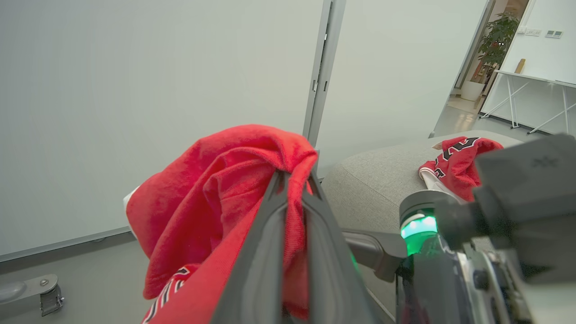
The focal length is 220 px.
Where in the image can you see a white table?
(536,78)

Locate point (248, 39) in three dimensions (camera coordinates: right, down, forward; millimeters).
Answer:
(-102, -294, 560)

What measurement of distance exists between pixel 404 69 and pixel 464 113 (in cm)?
352.2

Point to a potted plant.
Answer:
(495,41)

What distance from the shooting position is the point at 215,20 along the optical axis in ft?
1.640

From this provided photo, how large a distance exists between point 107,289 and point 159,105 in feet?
1.537

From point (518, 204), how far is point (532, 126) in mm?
4577

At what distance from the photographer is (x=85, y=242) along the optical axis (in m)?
0.614

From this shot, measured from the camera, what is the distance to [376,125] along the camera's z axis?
1013 millimetres

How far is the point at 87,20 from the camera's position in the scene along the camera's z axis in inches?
15.11

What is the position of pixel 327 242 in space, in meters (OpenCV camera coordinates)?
(0.011, 0.026, 0.065)

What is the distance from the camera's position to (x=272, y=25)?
57.5 centimetres

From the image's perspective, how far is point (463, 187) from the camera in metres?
0.387

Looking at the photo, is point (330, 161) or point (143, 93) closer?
point (143, 93)

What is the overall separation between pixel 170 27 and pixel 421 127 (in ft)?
4.240

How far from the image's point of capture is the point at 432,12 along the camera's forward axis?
0.878 metres

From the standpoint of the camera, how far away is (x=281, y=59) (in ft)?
2.076

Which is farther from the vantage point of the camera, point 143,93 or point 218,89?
point 218,89
